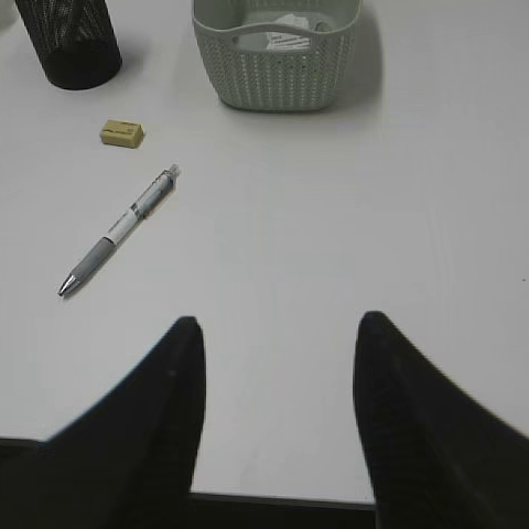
How far across, left or right, is the basket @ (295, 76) from the jaws?
0.8 inches right, roughly.
How far across, left or right, is the eraser @ (119, 132) from the jaws?
5.5 inches left, roughly.
Give the along-axis distance from the fingertip plane to the basket.
Around 15.6 inches to go.
Please estimate how far the eraser @ (119, 132) lies ahead of the gripper tips along its pointing axis.
Roughly 15.4 inches.
